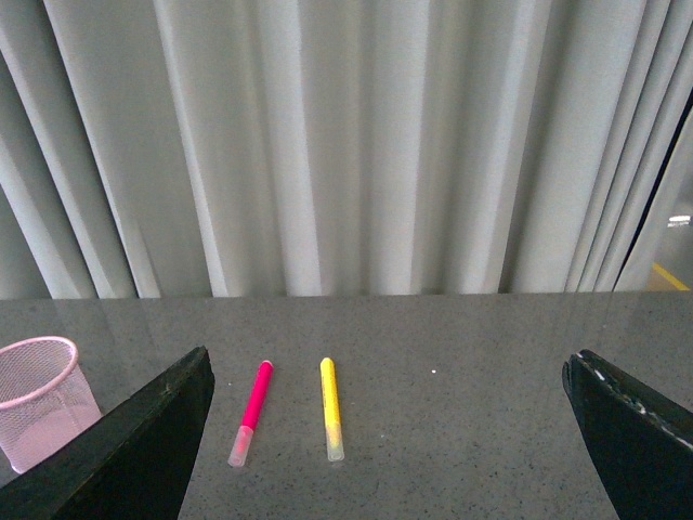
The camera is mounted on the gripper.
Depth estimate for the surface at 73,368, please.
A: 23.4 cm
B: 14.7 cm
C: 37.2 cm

C

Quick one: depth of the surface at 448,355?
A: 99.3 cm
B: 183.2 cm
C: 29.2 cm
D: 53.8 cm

D

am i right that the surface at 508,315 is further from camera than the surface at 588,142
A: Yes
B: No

A

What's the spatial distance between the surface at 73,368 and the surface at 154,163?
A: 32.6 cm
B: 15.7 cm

A

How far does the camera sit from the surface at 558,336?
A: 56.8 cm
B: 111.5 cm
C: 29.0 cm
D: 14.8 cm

A

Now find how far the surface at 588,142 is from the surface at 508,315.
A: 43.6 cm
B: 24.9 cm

B

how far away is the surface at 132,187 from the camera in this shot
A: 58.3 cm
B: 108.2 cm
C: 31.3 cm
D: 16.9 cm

A

